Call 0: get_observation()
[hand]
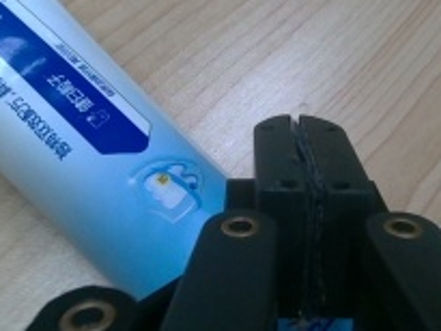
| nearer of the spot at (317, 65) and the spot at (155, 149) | spot at (155, 149) |
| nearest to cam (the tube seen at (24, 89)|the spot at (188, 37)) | tube seen at (24, 89) |
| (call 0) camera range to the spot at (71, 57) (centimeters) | 13.1 |
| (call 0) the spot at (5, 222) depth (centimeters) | 13.5 |
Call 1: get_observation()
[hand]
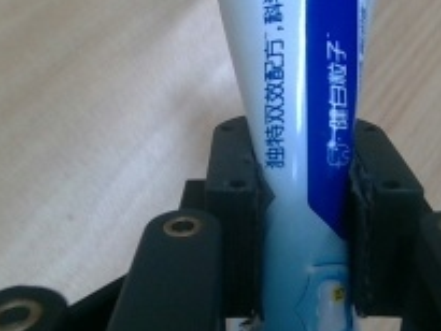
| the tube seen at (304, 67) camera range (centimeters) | 8.5 |
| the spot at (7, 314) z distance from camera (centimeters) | 6.4 |
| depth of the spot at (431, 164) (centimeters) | 19.4 |
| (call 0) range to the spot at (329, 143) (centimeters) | 10.0 |
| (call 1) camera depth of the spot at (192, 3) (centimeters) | 20.6 |
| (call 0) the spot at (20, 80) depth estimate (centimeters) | 12.5 |
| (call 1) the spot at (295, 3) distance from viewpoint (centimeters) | 8.4 |
